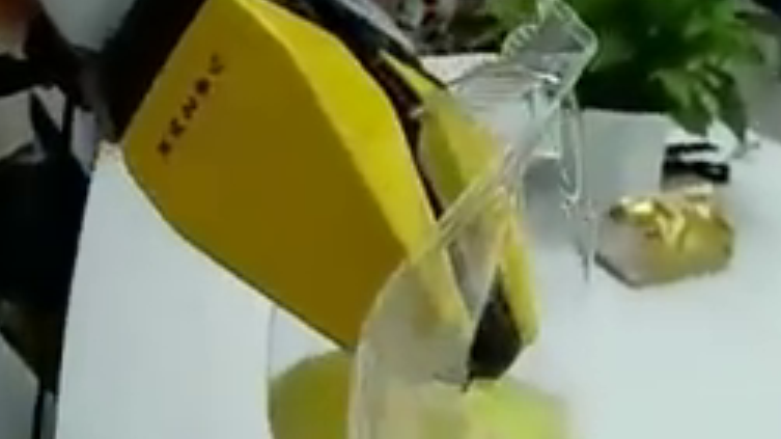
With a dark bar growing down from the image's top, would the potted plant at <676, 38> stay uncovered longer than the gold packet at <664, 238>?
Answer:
no
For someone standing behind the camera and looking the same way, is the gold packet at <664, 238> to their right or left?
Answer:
right
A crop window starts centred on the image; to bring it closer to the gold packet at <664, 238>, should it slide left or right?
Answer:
right
